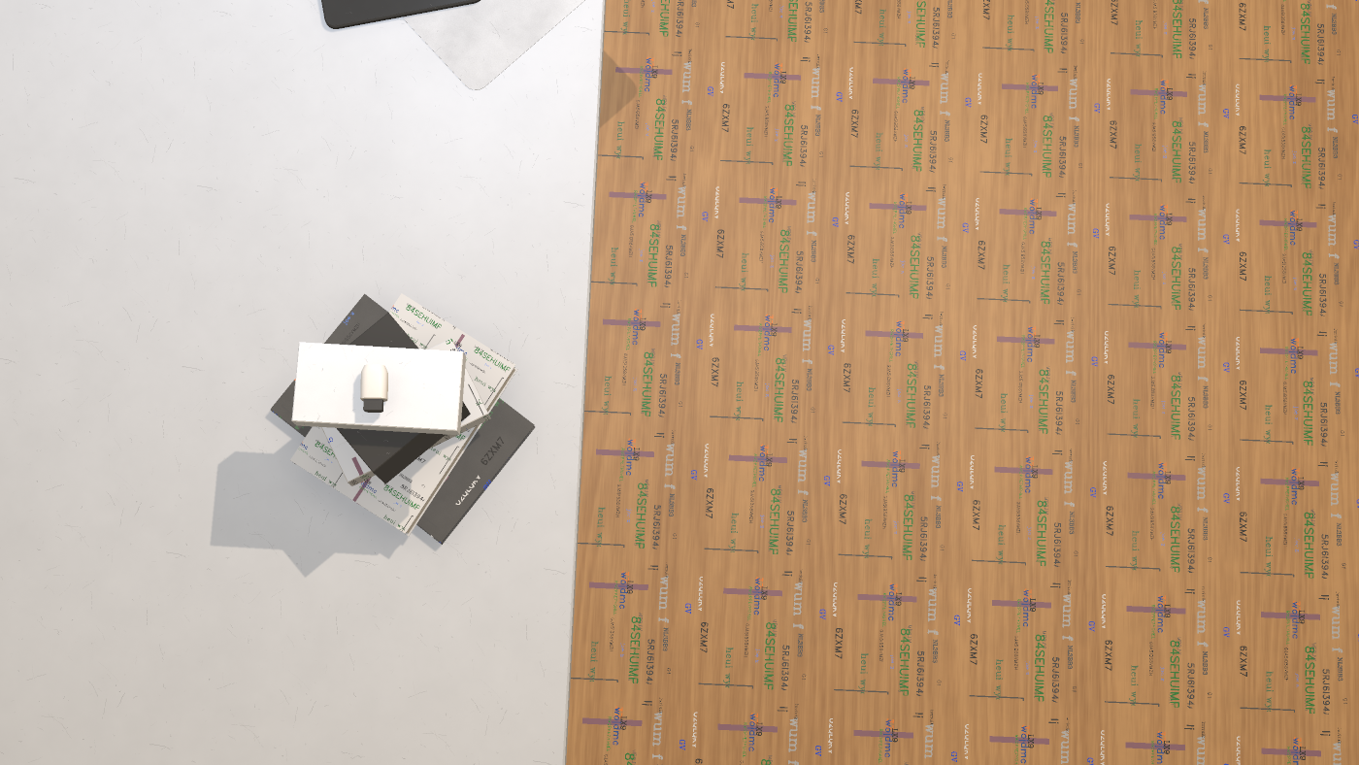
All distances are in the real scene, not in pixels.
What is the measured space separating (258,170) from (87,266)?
0.618ft

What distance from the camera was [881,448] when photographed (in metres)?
2.785

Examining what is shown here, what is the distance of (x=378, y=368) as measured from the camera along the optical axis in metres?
1.821

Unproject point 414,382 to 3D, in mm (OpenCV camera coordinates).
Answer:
(-231, 0, 1838)

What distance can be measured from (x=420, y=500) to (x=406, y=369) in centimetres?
17.2

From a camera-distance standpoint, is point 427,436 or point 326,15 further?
point 326,15

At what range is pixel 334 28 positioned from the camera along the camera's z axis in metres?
2.077

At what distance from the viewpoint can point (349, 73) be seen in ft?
6.804

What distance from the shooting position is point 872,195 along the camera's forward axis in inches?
111.94

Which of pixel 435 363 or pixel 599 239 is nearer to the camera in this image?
pixel 435 363

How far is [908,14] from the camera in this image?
288.7 cm

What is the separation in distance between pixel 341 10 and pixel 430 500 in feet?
1.626

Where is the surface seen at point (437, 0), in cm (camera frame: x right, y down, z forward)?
(-23.9, -37.6, 207.7)

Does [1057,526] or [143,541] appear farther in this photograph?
[1057,526]

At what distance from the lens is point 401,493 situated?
1963mm

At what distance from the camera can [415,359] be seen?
6.043 ft

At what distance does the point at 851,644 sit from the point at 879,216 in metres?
0.574

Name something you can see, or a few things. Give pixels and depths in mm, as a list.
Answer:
- plug [374, 387]: 1817 mm
